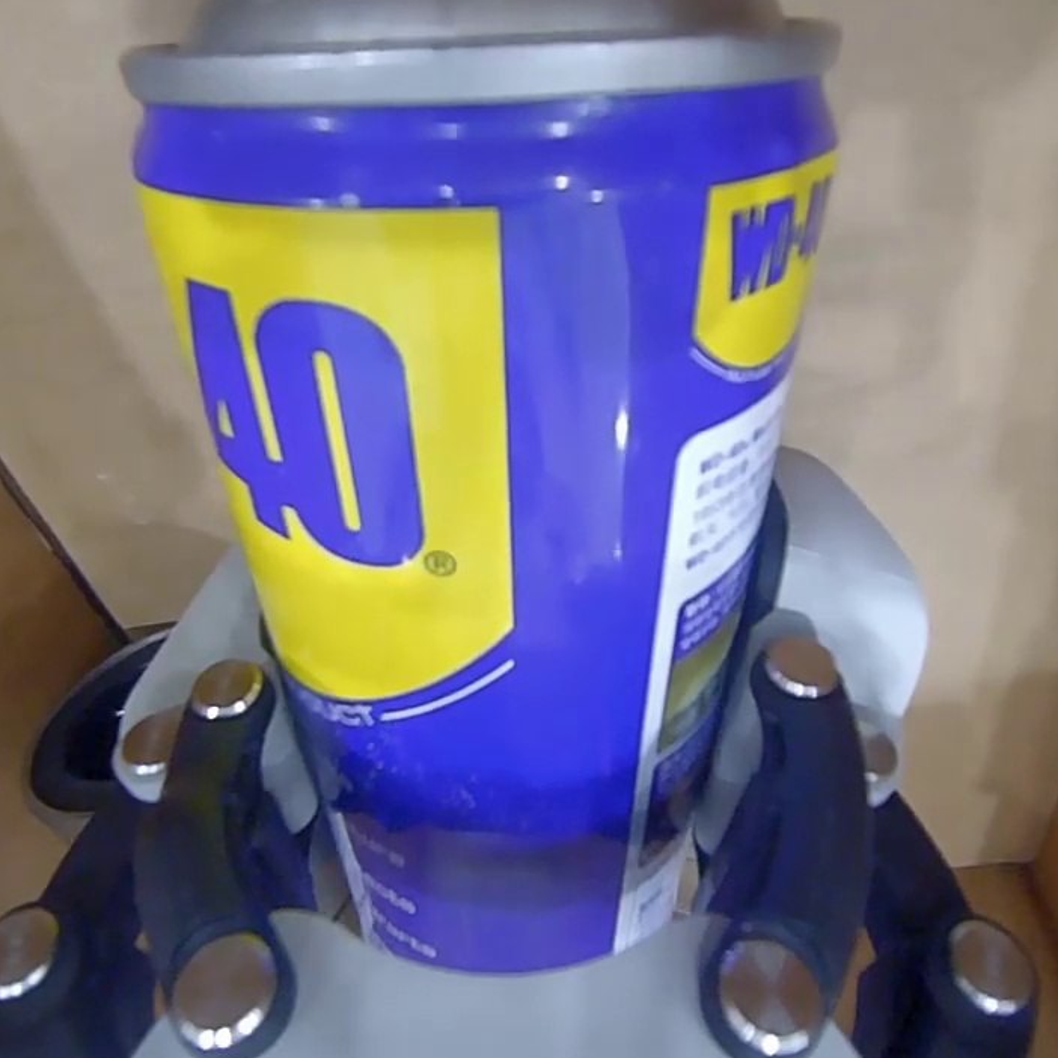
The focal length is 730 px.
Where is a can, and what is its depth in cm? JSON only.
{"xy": [489, 163], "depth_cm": 4.7}
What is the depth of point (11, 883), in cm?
13.3
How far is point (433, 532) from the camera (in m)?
0.062
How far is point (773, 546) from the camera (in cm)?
9.6
